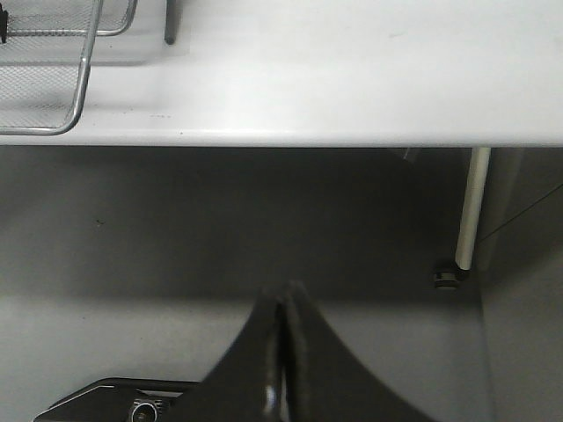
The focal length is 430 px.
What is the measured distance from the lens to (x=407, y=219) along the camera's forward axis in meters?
1.098

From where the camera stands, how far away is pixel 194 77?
18.28 inches

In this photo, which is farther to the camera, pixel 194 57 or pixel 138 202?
pixel 138 202

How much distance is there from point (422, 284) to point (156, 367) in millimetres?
646

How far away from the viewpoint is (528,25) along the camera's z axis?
478mm

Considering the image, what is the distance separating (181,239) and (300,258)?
0.302 m

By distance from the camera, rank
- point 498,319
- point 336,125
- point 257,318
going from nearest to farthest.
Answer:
1. point 257,318
2. point 336,125
3. point 498,319

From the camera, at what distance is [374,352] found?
97.9 cm

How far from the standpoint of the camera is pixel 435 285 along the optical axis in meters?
1.035

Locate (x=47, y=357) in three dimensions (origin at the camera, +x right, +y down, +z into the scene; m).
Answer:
(-0.536, 0.352, 0.982)

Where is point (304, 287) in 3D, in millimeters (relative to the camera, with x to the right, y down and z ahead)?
(48, 205, 1036)

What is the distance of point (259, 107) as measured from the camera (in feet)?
1.469

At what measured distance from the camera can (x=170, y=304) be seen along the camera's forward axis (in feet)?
3.356

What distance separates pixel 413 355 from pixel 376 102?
72.2 centimetres

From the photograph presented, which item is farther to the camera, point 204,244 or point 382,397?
point 204,244

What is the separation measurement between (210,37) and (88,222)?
2.571 ft

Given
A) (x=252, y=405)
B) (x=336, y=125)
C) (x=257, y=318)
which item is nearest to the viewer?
(x=252, y=405)

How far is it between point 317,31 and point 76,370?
899 millimetres

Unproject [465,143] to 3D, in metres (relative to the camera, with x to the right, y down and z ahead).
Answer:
(0.181, -0.058, 0.433)

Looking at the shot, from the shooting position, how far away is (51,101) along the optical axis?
1.497 feet

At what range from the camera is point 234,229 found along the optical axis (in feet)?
3.576

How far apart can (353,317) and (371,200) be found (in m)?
0.301

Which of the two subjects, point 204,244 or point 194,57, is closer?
point 194,57
